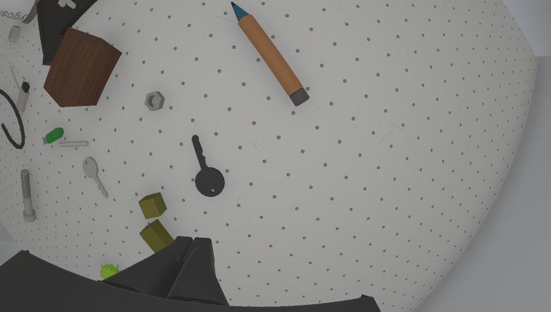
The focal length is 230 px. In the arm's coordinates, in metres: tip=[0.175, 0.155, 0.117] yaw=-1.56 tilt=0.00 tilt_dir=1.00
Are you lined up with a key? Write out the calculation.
Key: at (206, 174)
Spot straight below the gripper: (228, 184)
Error right in the image ≈ -0.018 m
Error up in the image ≈ 0.010 m
Image right, in the arm's axes = (cos(yaw), sin(yaw)) = (cos(-1.56), sin(-1.56)) = (0.011, -1.000)
Image up, in the arm's axes = (-sin(yaw), cos(yaw)) = (1.000, 0.011)
Move = error right · image right + error up · image up = -0.018 · (0.011, -1.000) + 0.010 · (1.000, 0.011) = (0.010, 0.018) m
Target = tip + move = (0.175, 0.155) + (0.010, 0.018) = (0.185, 0.173) m
Length of the move = √(0.010² + 0.018²) = 0.021 m
Lined up (within 0.02 m)? 0.021 ≥ 0.02, so no
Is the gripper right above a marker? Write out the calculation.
Marker: at (271, 56)
Spot straight below the gripper: (228, 184)
Error right in the image ≈ 0.040 m
Error up in the image ≈ 0.111 m
Image right, in the arm's axes = (cos(yaw), sin(yaw)) = (cos(-1.56), sin(-1.56)) = (0.011, -1.000)
Image up, in the arm's axes = (-sin(yaw), cos(yaw)) = (1.000, 0.011)
Move = error right · image right + error up · image up = 0.040 · (0.011, -1.000) + 0.111 · (1.000, 0.011) = (0.111, -0.039) m
Target = tip + move = (0.175, 0.155) + (0.111, -0.039) = (0.286, 0.116) m
Length of the move = √(0.111² + (-0.039)²) = 0.118 m
Lined up (within 0.02 m)? 0.118 ≥ 0.02, so no
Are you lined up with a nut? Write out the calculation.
Nut: at (149, 101)
Spot straight below the gripper: (228, 184)
Error right in the image ≈ -0.071 m
Error up in the image ≈ 0.080 m
Image right, in the arm's axes = (cos(yaw), sin(yaw)) = (cos(-1.56), sin(-1.56)) = (0.011, -1.000)
Image up, in the arm's axes = (-sin(yaw), cos(yaw)) = (1.000, 0.011)
Move = error right · image right + error up · image up = -0.071 · (0.011, -1.000) + 0.080 · (1.000, 0.011) = (0.079, 0.072) m
Target = tip + move = (0.175, 0.155) + (0.079, 0.072) = (0.254, 0.227) m
Length of the move = √(0.079² + 0.072²) = 0.107 m
Lined up (within 0.02 m)? 0.107 ≥ 0.02, so no
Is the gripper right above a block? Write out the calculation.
Block: at (153, 205)
Spot straight below the gripper: (228, 184)
Error right in the image ≈ -0.071 m
Error up in the image ≈ -0.017 m
Image right, in the arm's axes = (cos(yaw), sin(yaw)) = (cos(-1.56), sin(-1.56)) = (0.011, -1.000)
Image up, in the arm's axes = (-sin(yaw), cos(yaw)) = (1.000, 0.011)
Move = error right · image right + error up · image up = -0.071 · (0.011, -1.000) + (-0.017) · (1.000, 0.011) = (-0.018, 0.071) m
Target = tip + move = (0.175, 0.155) + (-0.018, 0.071) = (0.157, 0.226) m
Length of the move = √((-0.018)² + 0.071²) = 0.073 m
Lined up (within 0.02 m)? 0.073 ≥ 0.02, so no
